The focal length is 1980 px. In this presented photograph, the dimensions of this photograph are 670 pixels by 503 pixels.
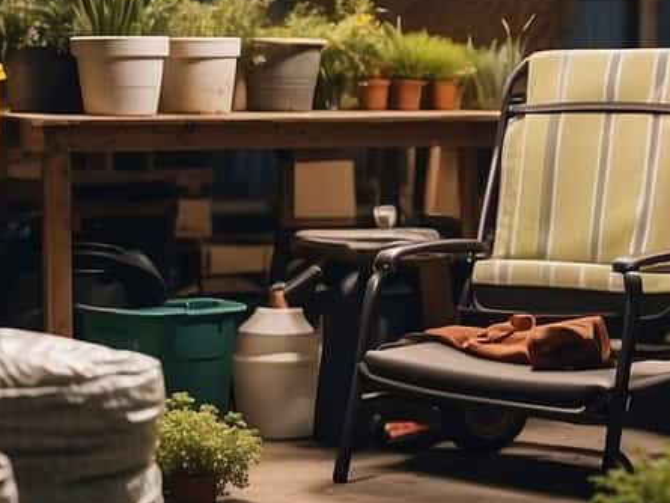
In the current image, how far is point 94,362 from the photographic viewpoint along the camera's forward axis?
396 cm

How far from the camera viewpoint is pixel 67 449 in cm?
387

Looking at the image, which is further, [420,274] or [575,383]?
[420,274]

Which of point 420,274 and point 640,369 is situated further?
point 420,274

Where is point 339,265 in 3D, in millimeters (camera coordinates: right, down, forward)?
(14, 43, 5989)

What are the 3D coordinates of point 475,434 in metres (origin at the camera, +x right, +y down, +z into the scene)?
(0.40, 0.52, 5.61)

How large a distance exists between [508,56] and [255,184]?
267 centimetres

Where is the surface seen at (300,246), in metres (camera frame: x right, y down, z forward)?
(-0.10, -0.02, 6.02)

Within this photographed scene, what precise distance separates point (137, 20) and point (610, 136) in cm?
153

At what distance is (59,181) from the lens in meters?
5.94

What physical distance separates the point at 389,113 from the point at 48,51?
1.07m

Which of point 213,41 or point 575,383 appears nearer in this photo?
point 575,383

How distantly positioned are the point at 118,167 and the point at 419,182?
4.48 ft

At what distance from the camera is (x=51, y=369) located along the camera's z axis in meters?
3.88

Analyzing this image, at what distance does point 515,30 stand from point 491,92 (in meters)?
2.31

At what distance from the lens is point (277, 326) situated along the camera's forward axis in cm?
586

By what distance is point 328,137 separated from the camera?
6.25 meters

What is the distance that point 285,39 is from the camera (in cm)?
619

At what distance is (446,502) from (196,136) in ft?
5.26

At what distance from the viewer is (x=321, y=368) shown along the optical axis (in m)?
5.87

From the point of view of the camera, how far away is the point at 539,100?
5.73m
